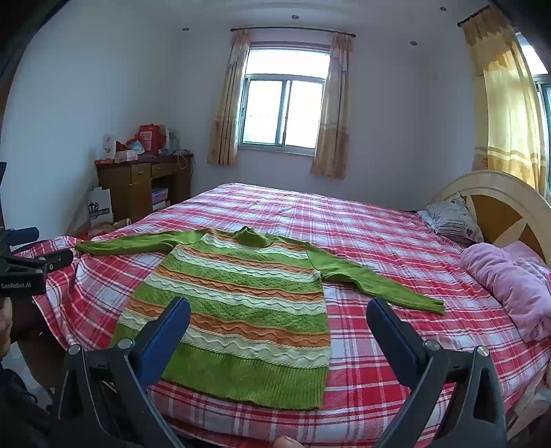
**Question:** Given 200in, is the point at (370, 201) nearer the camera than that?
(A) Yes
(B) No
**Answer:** (A) Yes

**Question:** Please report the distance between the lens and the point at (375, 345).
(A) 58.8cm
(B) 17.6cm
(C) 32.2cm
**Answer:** (C) 32.2cm

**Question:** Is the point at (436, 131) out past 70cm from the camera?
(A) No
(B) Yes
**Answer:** (B) Yes

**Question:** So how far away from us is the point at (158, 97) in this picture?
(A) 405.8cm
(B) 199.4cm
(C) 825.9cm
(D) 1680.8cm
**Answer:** (B) 199.4cm

